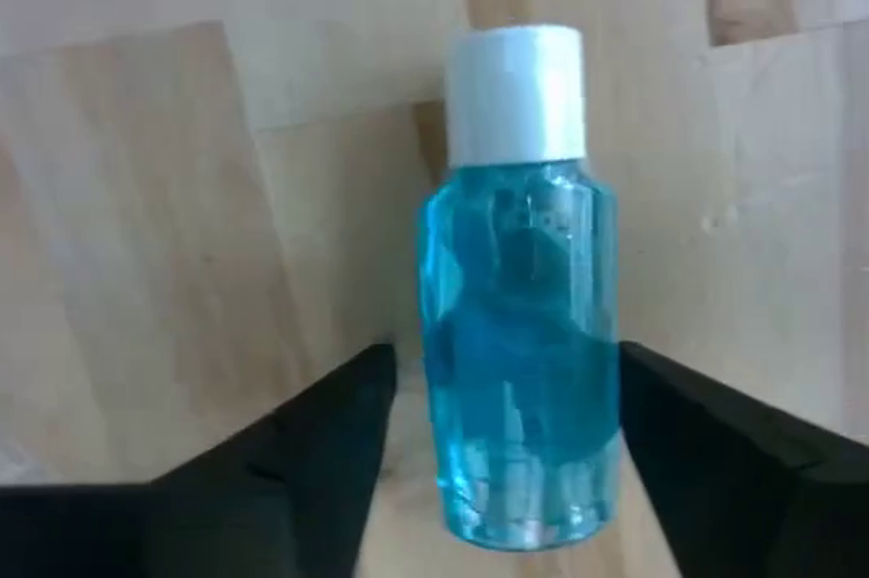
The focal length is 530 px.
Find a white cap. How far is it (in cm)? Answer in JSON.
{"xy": [515, 96], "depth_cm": 7.0}
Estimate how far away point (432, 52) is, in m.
0.083
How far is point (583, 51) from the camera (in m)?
0.084
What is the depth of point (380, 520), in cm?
10.5
